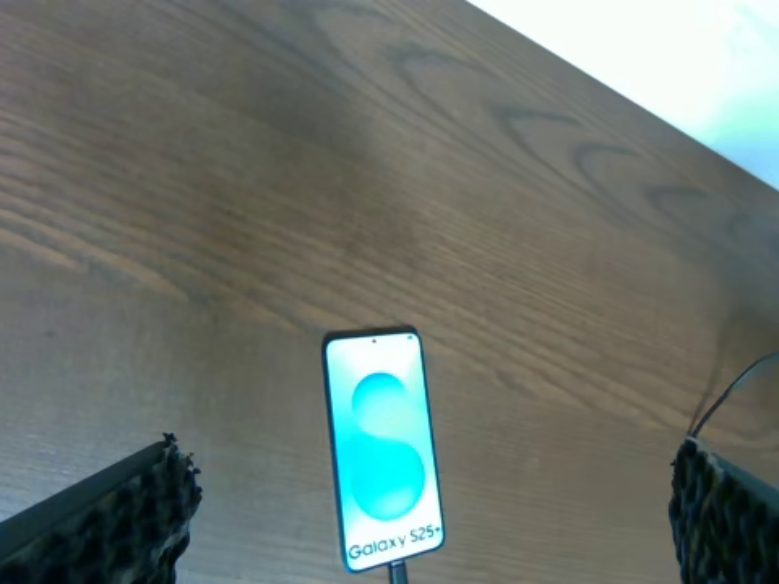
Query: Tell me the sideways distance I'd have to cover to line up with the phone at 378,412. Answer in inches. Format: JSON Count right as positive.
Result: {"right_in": -1.7}
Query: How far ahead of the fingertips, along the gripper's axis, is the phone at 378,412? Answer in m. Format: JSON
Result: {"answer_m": 0.227}
